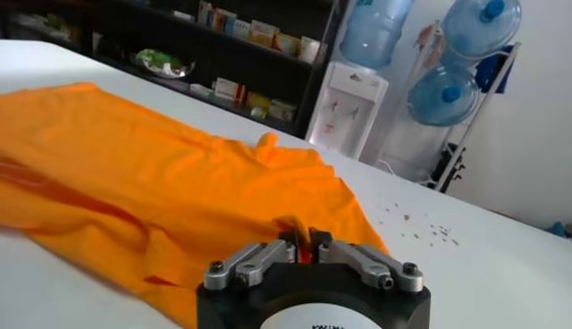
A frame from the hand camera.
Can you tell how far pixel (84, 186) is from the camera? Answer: ~0.29 m.
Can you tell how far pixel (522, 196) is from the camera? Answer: ~1.74 m.
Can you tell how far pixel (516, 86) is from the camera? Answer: ~1.55 m.
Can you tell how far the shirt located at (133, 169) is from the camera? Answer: ~0.34 m.
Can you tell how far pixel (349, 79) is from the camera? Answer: ~1.37 m.
